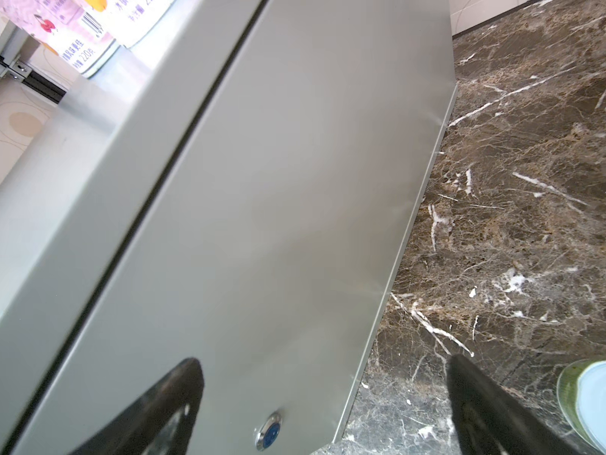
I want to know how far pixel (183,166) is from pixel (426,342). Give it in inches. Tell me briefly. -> Looks like 13.1 inches.
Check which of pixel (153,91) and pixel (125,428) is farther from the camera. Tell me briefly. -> Pixel (153,91) is further away.
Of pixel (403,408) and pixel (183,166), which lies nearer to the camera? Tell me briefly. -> That's pixel (183,166).
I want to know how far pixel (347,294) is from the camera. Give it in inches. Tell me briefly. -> I'd estimate 10.5 inches.
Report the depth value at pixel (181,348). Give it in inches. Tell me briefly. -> 5.3 inches or so.
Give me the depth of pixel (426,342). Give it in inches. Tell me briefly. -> About 12.4 inches.
